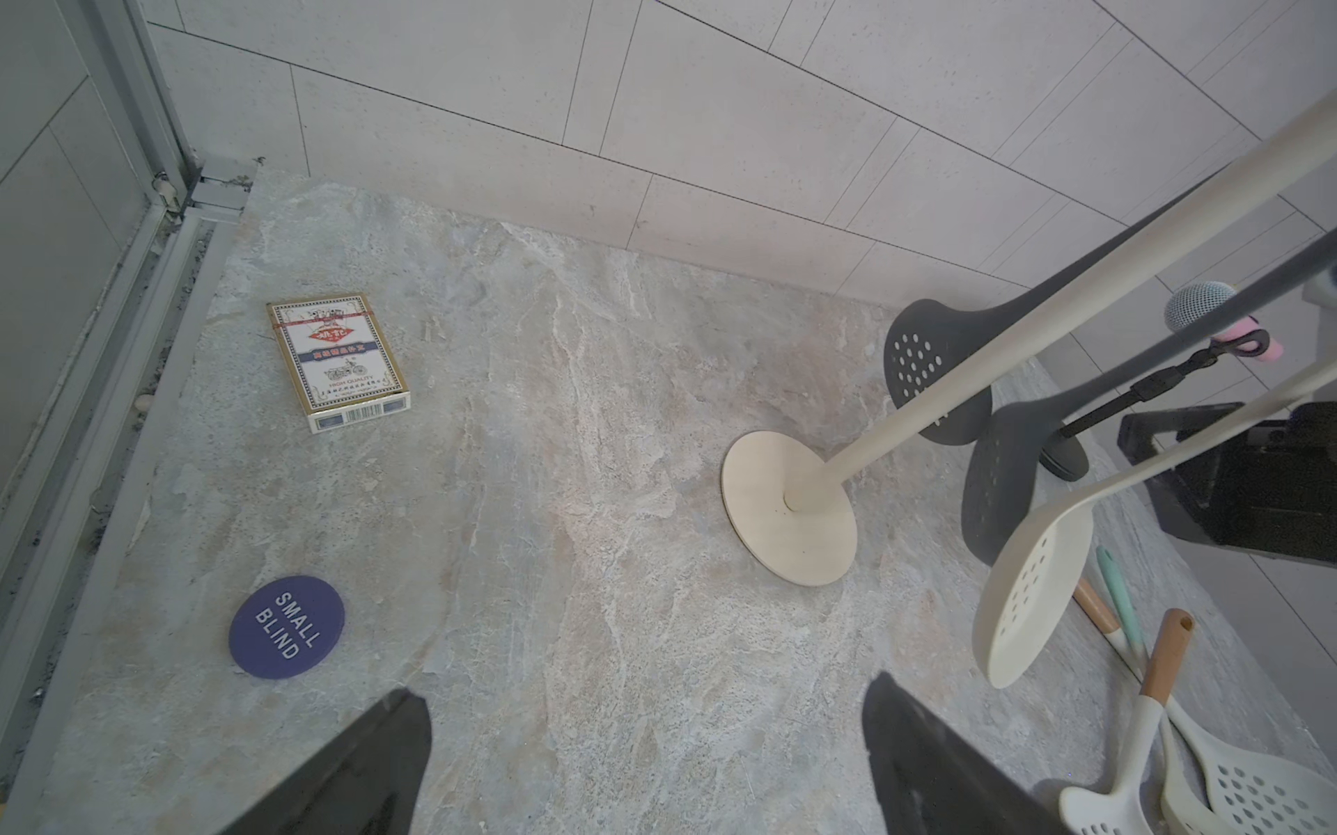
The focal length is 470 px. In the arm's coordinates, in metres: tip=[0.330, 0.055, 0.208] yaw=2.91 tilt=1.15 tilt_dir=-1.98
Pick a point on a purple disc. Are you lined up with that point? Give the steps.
Purple disc: pixel (285, 630)
Where the gripper would land if lowered straight down: (512, 770)
Error right in the image ≈ -0.122 m
Error up in the image ≈ 0.052 m
Image right, in the arm's axes = (cos(yaw), sin(yaw)) = (cos(2.91), sin(2.91)) = (-0.973, 0.230)
Image up, in the arm's axes = (-sin(yaw), cos(yaw)) = (-0.230, -0.973)
Move = error right × image right + error up × image up = -0.122 × (-0.973, 0.230) + 0.052 × (-0.230, -0.973) = (0.107, -0.079) m
Goal = tip + move = (0.330, 0.055) + (0.107, -0.079) = (0.437, -0.024) m
Length of the move = √(0.107² + (-0.079)²) = 0.133 m
Lined up (within 0.02 m)? 0.133 ≥ 0.02, so no
